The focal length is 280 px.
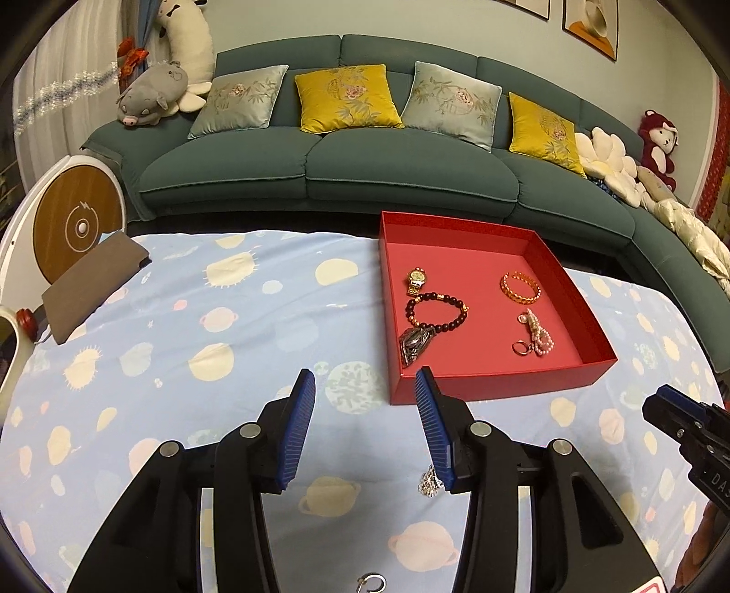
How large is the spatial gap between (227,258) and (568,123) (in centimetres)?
165.7

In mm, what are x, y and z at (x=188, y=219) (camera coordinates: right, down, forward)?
(-875, -430, 1141)

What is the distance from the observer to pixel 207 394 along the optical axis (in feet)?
0.691

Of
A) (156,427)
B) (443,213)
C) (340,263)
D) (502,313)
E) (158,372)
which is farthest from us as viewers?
(443,213)

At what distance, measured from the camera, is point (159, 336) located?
9.63 inches

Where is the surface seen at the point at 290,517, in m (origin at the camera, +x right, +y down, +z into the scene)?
(-0.053, 0.147, 0.152)

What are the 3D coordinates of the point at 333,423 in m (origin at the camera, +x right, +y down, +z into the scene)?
(-0.026, 0.092, 0.210)

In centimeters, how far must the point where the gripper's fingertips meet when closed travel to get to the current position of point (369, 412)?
10.3

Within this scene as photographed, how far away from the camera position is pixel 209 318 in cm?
27.0

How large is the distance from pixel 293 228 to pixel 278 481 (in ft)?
3.789

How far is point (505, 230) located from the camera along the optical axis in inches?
14.55

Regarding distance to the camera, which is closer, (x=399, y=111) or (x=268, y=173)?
(x=268, y=173)

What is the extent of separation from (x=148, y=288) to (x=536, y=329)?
0.479m

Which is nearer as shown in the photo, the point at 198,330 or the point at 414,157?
the point at 198,330

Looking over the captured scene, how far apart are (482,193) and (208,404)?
90.2cm

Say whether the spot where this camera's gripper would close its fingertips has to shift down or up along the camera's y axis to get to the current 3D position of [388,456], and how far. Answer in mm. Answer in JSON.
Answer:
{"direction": "down", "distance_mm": 79}

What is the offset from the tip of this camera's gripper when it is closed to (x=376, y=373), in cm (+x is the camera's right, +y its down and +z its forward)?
(0.9, 2.4, 11.5)

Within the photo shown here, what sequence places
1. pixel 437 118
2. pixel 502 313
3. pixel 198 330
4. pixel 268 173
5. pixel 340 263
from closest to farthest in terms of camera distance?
1. pixel 198 330
2. pixel 502 313
3. pixel 340 263
4. pixel 268 173
5. pixel 437 118

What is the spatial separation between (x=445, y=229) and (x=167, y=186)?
98.0 cm

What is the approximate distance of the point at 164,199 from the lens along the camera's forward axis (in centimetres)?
80.9

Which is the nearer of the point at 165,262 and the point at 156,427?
the point at 156,427

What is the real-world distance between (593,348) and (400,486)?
25.6 cm

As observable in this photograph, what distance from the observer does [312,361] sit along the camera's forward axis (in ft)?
0.818

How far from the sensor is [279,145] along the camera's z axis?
0.812 metres

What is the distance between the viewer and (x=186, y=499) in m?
0.049

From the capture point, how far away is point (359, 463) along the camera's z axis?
0.188m

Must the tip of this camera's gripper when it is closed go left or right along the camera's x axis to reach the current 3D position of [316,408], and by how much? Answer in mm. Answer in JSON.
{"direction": "left", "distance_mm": 41}
